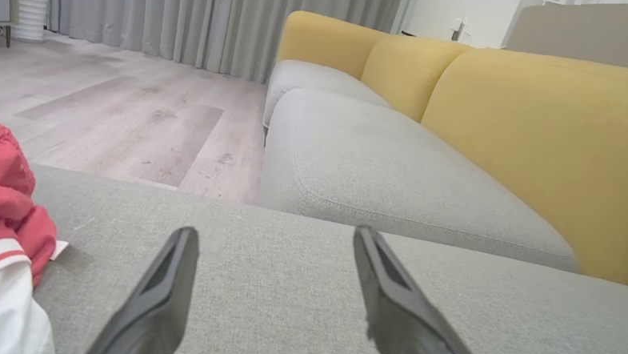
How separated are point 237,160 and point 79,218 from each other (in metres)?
1.32

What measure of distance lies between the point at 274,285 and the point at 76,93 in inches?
78.95

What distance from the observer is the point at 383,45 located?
2.48 m

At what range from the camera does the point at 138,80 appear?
2.43 metres

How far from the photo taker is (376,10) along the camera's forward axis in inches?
137.94

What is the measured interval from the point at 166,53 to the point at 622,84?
3.33 metres

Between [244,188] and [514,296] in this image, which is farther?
[244,188]

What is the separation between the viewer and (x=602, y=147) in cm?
82.4

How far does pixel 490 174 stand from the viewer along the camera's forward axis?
1137mm

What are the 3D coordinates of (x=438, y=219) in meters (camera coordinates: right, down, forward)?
(0.209, 0.073, 0.679)

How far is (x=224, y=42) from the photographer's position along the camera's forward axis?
11.318 feet

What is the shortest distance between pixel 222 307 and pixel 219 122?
1902 mm

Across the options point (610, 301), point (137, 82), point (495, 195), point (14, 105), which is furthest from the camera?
point (137, 82)

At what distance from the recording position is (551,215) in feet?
2.90

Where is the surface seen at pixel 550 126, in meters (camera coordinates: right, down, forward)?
(0.553, -0.115, 0.978)

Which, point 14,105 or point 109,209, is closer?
point 109,209

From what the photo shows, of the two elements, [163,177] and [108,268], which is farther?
[163,177]

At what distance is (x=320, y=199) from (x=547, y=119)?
66.9cm

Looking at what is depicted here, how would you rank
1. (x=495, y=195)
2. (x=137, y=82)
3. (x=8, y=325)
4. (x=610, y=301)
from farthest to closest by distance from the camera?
1. (x=137, y=82)
2. (x=495, y=195)
3. (x=610, y=301)
4. (x=8, y=325)

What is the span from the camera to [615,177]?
77.4 cm

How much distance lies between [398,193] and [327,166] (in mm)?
137

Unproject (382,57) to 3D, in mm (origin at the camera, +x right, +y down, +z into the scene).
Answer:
(395, -703, 2421)

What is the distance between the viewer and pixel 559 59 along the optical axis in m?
1.13
